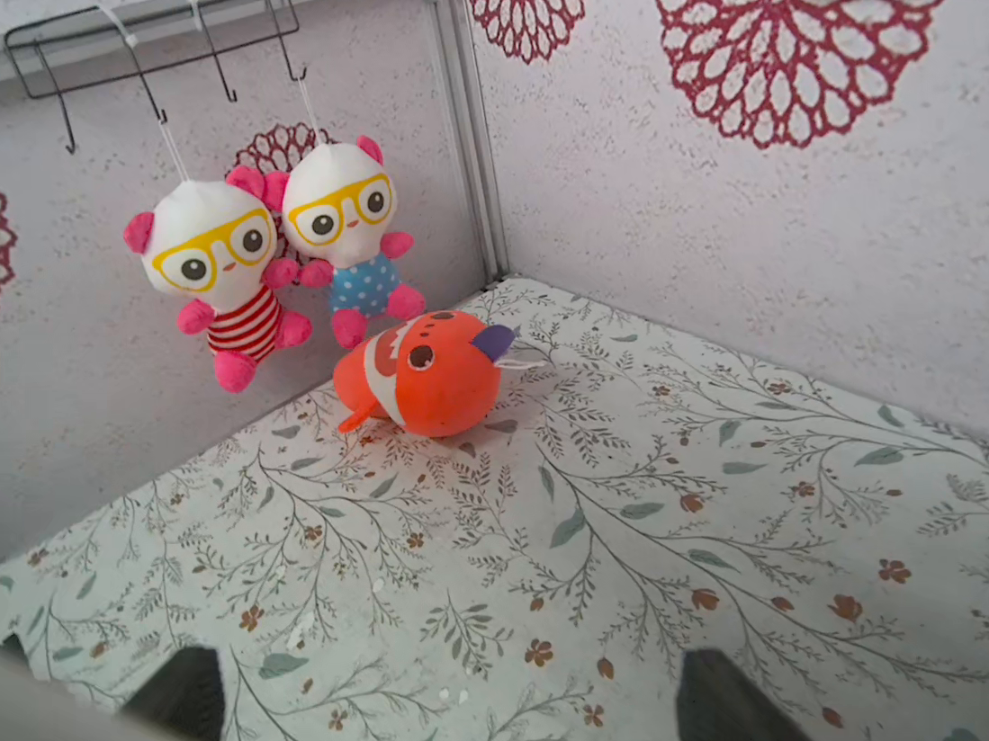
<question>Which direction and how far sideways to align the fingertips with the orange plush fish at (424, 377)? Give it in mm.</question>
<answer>Left 24 mm.</answer>
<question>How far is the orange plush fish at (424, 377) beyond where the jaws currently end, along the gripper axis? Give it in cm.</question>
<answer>Approximately 36.4 cm.</answer>
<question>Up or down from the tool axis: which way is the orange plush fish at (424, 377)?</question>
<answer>Down.</answer>
